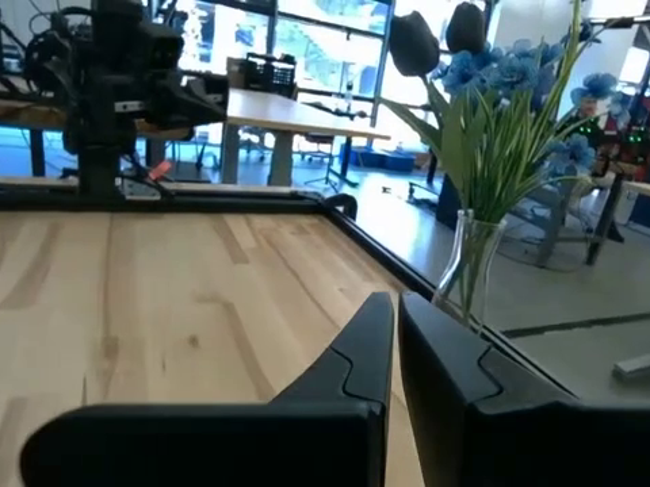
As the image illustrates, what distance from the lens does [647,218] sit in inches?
170.56

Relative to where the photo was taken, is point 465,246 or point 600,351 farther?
point 600,351

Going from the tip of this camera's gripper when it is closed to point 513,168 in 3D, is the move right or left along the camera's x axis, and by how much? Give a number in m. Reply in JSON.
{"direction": "right", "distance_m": 0.142}

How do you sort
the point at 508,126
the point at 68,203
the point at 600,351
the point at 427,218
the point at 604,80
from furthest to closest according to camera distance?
the point at 427,218, the point at 600,351, the point at 68,203, the point at 604,80, the point at 508,126

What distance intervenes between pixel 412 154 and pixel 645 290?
9.889 ft

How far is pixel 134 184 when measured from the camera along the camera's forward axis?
0.731 m

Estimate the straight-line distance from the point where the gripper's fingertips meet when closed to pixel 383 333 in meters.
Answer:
0.029

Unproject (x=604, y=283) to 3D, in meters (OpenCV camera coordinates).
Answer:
(1.988, 0.285, 2.960)

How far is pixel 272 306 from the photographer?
48.5 centimetres

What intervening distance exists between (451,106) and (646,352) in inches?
97.94

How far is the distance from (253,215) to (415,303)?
0.687 meters

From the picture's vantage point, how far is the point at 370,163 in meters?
5.266

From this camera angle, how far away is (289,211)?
0.800 meters

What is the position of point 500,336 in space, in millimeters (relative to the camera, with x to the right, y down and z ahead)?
(186, 98, 453)

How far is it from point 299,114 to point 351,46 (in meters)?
3.095

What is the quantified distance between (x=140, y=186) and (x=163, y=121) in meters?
0.228

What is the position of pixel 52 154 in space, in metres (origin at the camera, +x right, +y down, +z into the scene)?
(-1.558, -0.510, 2.641)

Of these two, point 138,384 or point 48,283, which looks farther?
point 48,283

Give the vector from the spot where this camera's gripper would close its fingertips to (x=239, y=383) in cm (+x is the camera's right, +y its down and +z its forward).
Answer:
(-8.8, 9.6, 25.6)

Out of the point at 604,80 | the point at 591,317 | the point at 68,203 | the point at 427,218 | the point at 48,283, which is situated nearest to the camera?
the point at 604,80

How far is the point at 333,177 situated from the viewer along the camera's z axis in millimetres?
4681

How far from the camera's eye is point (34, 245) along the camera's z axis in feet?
1.805

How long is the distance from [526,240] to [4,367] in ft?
11.867

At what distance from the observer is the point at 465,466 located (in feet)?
0.198

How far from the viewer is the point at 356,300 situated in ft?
1.712

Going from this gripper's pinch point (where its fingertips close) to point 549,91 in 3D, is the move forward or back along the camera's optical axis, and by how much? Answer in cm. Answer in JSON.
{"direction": "forward", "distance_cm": 20.6}
